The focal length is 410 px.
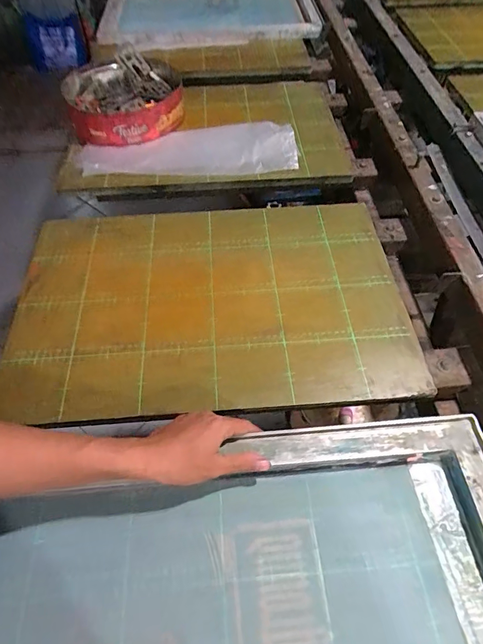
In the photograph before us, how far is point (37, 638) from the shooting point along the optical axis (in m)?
0.401

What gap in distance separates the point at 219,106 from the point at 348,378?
2.666 feet

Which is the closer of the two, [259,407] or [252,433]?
[252,433]

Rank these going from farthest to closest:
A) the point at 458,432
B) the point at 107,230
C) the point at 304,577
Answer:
the point at 107,230, the point at 458,432, the point at 304,577

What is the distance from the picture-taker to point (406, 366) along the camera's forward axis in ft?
1.864

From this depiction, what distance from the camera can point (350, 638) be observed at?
1.310 feet

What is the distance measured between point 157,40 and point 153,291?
961 millimetres

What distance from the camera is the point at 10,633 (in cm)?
40.4

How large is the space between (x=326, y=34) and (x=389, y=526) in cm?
133.8

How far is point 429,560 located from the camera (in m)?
0.436

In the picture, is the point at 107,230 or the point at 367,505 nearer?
the point at 367,505

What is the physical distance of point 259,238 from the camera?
717 mm

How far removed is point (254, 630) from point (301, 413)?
0.798 feet

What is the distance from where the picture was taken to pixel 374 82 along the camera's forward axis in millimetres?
978

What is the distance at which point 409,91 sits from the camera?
3.565ft

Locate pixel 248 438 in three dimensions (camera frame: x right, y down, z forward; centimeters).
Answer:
(0.8, 13.9, 49.1)

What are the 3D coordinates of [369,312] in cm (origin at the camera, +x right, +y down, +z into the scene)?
(20.3, -1.5, 65.3)

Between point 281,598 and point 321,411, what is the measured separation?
223 millimetres

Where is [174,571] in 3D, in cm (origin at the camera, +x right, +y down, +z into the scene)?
(-7.0, 26.1, 43.1)

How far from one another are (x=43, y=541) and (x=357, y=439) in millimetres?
365

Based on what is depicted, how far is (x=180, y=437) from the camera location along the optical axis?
1.458 ft

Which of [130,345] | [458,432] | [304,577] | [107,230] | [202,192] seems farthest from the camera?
[202,192]

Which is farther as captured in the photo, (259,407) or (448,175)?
(448,175)
